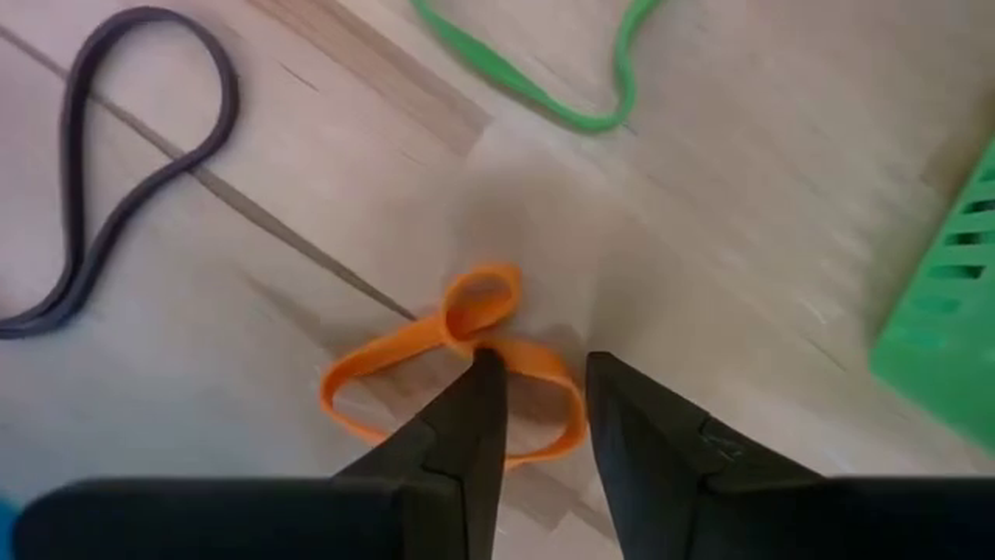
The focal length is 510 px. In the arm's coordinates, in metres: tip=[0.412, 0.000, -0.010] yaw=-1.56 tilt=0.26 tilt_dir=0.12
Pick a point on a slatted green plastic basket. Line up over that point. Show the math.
Slatted green plastic basket: at (935, 350)
Going straight down, the gripper lands at: (548, 372)
Offset right in the picture ≈ 0.069 m
Offset up in the picture ≈ 0.008 m
Picture right, in the arm's axes = (cos(yaw), sin(yaw)) = (cos(-1.56), sin(-1.56)) = (0.011, -1.000)
Picture up, in the arm's axes = (-sin(yaw), cos(yaw)) = (1.000, 0.011)
Move = offset right * picture right + offset up * picture up = 0.069 * (0.011, -1.000) + 0.008 * (1.000, 0.011) = (0.009, -0.069) m
Goal = tip + move = (0.412, 0.000) + (0.009, -0.069) = (0.421, -0.069) m
Length of the move = sqrt(0.009^2 + (-0.069)^2) = 0.070 m
Already lined up (within 0.02 m)? 0.070 >= 0.02, so no
